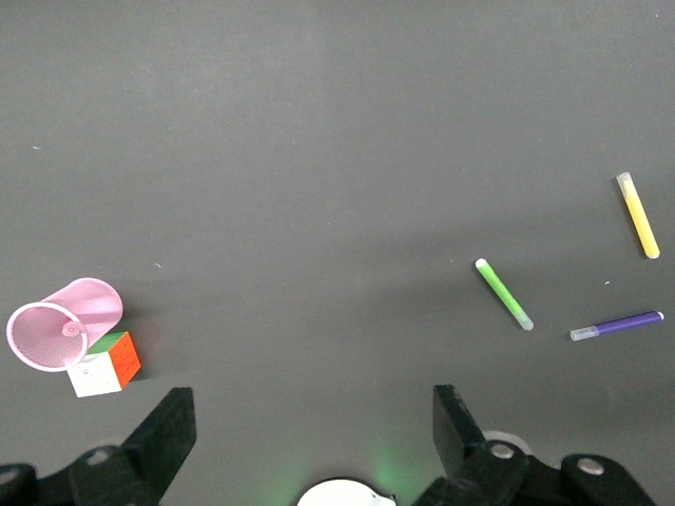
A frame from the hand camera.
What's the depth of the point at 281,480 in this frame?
approximately 66.0 centimeters
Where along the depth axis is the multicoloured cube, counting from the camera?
approximately 52.8 centimeters
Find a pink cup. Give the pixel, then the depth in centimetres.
64,325, 50.9 centimeters
